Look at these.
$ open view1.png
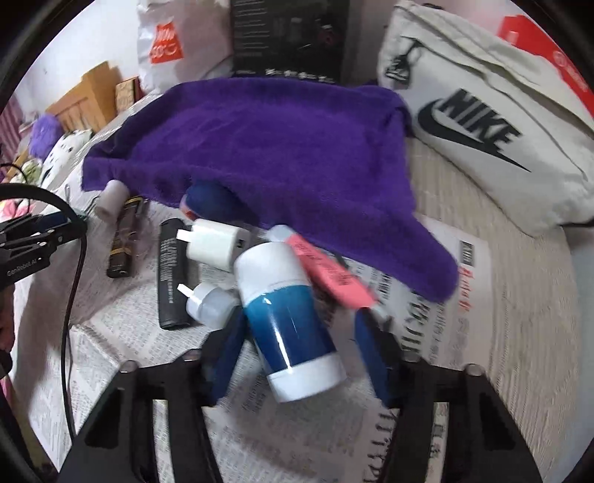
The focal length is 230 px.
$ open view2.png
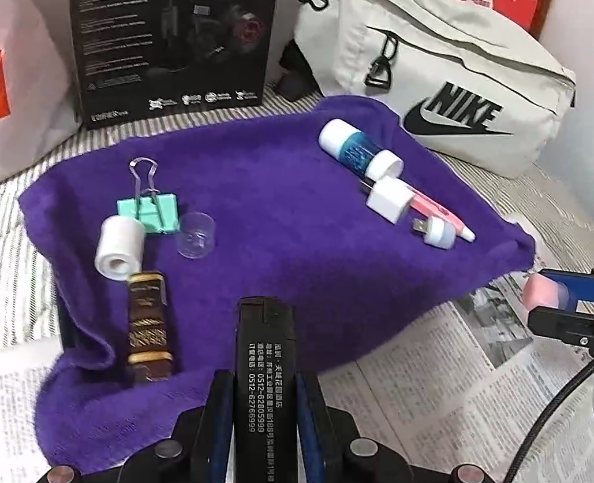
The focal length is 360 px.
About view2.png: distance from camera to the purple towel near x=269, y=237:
25.3 cm.
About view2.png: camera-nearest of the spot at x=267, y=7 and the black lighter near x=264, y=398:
The black lighter near x=264, y=398.
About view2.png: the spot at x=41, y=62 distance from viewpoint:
22.4 cm.
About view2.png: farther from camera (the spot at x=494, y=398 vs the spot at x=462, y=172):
The spot at x=462, y=172.
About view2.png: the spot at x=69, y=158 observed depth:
23.5 cm.
